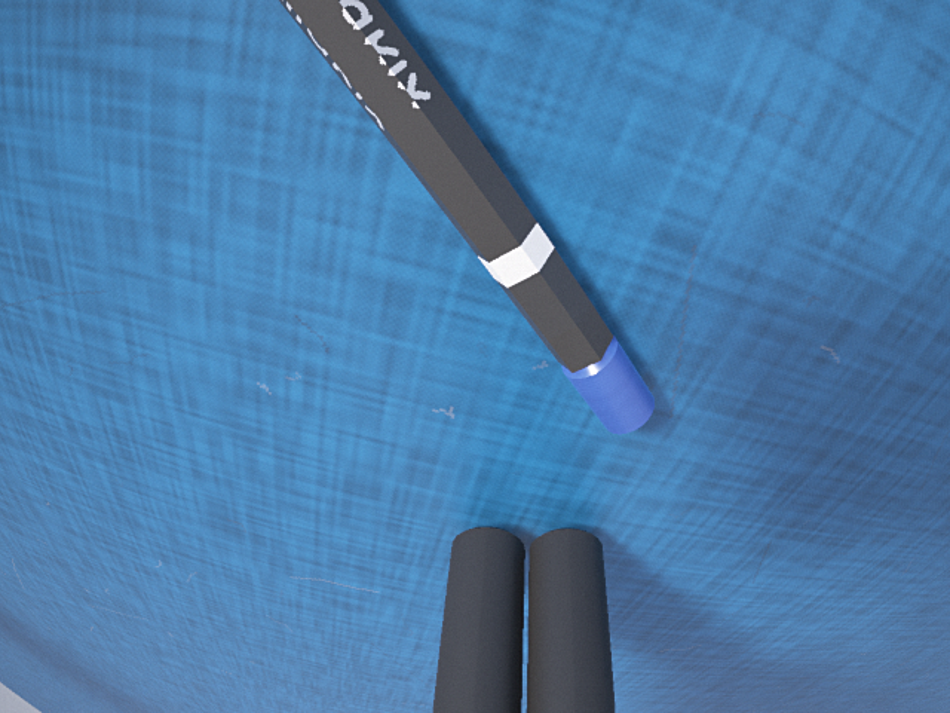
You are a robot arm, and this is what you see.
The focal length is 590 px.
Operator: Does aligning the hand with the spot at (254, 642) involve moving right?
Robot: No
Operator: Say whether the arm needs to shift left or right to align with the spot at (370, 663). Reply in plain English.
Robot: For the spot at (370, 663), it's left.
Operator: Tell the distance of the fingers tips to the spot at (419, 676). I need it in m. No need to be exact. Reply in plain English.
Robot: 0.09 meters, roughly.
